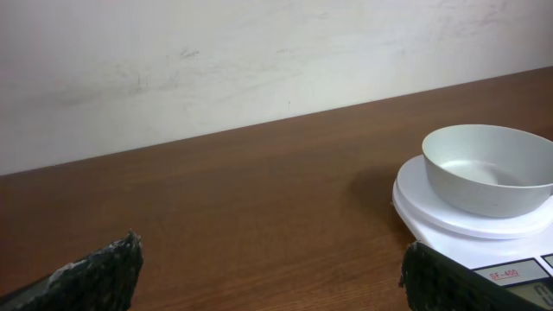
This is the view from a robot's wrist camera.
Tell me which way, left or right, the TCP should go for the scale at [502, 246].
right

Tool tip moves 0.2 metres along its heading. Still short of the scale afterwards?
no

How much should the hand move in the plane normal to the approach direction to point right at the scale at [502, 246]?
right: 0.205 metres, then down: 0.112 metres

